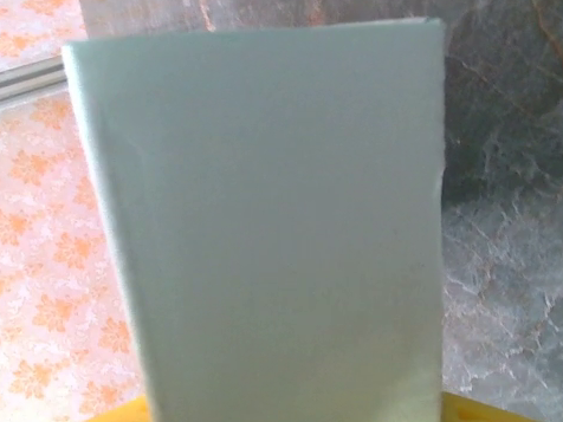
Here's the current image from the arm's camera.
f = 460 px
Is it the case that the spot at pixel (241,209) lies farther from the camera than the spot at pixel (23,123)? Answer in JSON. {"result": false}
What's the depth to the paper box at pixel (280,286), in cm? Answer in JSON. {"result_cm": 5.8}
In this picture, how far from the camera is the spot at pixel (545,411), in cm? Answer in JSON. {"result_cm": 14.9}
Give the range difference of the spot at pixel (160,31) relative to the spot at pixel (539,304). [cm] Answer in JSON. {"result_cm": 22.6}
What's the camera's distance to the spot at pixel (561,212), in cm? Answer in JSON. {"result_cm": 11.2}
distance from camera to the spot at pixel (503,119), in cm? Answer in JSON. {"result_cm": 11.7}
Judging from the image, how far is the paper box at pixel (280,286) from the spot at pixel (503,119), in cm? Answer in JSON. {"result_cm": 8.9}
